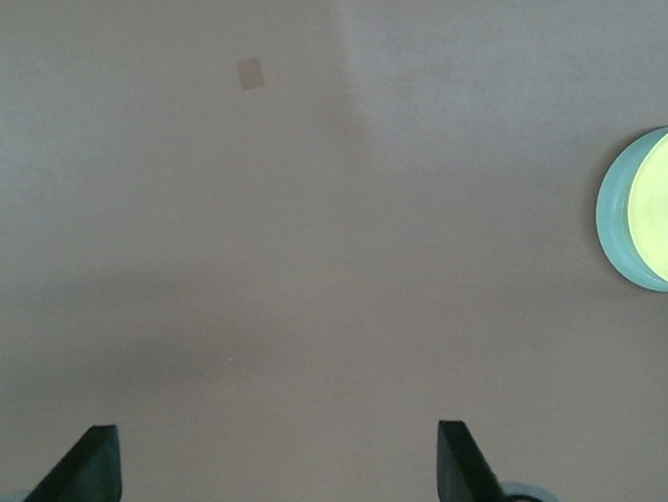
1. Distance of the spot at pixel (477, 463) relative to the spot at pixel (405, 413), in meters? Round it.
0.51
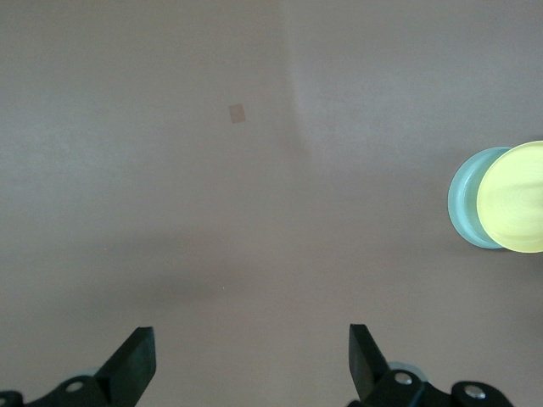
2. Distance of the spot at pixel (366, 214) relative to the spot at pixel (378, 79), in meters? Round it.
0.23
